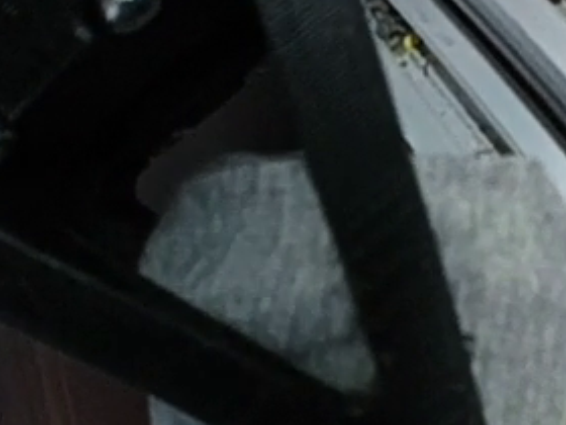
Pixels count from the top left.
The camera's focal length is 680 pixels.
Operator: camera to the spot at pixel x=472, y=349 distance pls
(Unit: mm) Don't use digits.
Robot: Sixty-seven millimetres.
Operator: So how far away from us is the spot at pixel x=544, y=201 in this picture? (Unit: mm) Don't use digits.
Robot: Seventy-four millimetres.
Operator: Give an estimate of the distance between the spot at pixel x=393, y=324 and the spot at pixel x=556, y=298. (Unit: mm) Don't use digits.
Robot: Twenty-one millimetres.
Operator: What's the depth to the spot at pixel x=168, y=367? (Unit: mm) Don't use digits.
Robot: Sixty-five millimetres.
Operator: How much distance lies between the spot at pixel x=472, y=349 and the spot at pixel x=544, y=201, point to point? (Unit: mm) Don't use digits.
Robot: Twenty millimetres.
